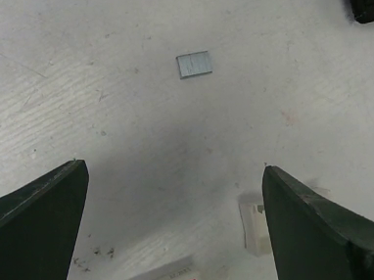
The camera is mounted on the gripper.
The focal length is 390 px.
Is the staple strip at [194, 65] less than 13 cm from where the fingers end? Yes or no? yes
